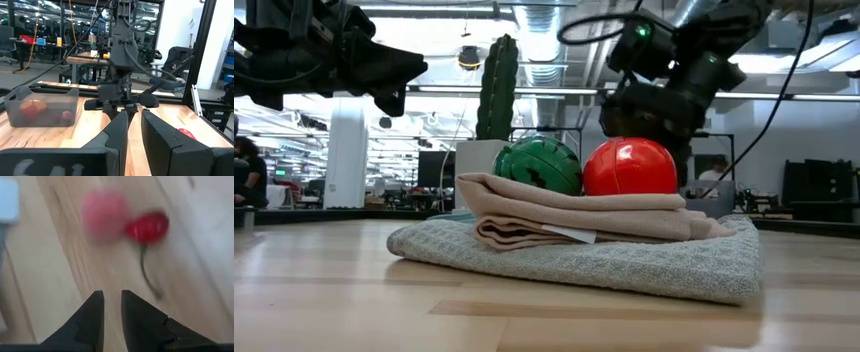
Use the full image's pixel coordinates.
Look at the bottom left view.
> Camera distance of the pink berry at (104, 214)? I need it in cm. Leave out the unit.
12.3
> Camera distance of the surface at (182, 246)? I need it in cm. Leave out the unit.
13.6
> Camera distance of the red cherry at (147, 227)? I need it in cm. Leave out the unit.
12.4
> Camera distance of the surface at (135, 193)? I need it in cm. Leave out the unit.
14.4
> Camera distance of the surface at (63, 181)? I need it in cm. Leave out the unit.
15.6
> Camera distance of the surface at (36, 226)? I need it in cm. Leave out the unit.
15.7
